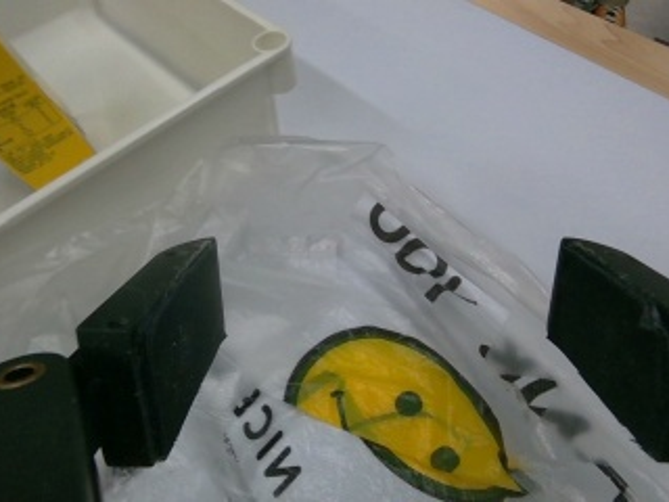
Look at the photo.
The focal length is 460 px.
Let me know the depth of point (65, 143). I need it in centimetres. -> That's 27.4 cm.
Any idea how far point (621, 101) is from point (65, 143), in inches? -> I get 13.5 in.
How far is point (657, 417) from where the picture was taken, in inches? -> I'd say 2.7 in.
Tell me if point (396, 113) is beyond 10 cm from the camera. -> Yep.
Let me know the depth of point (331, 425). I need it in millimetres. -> It's roughly 195 mm from the lens.
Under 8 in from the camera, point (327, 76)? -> Nope.
